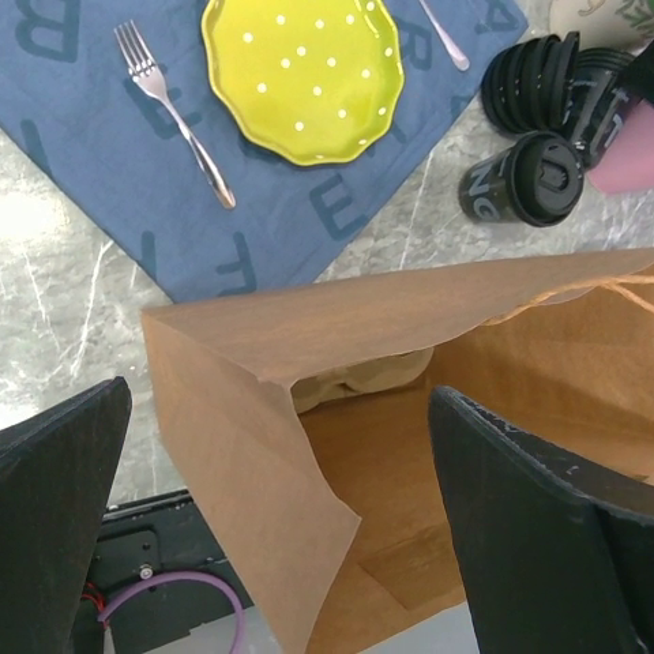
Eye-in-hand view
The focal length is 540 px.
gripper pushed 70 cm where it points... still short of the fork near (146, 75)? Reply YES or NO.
NO.
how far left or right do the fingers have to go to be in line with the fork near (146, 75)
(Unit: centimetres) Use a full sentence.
The left-right offset of the fork near (146, 75) with respect to the end effector is 12.5 cm left.
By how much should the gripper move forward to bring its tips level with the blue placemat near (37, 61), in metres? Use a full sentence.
The axial distance from the jaws to the blue placemat near (37, 61) is 0.334 m.
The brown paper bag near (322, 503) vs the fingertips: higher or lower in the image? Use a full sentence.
The brown paper bag near (322, 503) is lower in the image.
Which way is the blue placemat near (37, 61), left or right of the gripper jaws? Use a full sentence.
The blue placemat near (37, 61) is positioned to the gripper's left.
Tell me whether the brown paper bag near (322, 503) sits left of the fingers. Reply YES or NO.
NO.
